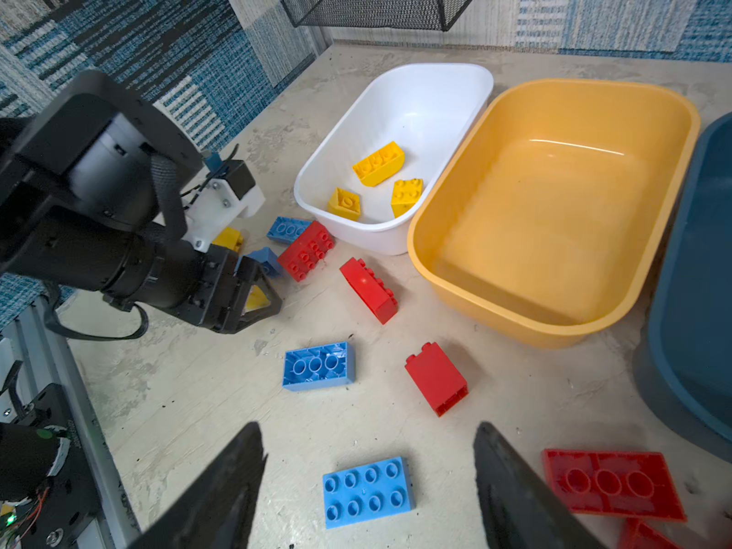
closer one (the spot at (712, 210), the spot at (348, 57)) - the spot at (712, 210)
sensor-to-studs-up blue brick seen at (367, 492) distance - 23 cm
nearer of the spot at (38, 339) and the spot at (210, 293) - the spot at (210, 293)
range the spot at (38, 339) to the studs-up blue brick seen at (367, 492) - 56 cm
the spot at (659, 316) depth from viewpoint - 18 cm
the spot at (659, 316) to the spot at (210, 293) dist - 31 cm
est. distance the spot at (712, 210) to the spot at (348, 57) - 61 cm
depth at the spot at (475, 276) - 30 cm
